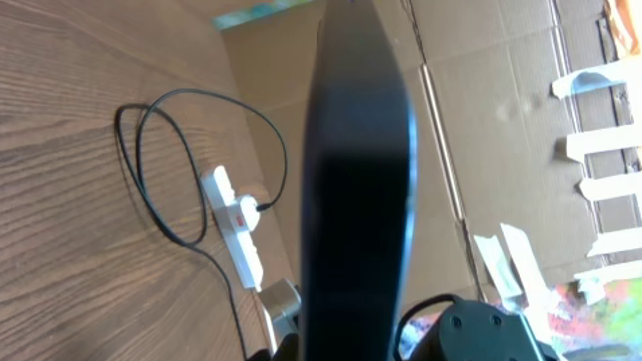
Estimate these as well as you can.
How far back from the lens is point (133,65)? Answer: 54.8 cm
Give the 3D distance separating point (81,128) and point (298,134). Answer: 69.8 cm
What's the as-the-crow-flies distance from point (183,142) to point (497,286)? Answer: 84.6 cm
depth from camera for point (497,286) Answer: 108.4 cm
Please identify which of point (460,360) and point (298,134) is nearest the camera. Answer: point (460,360)
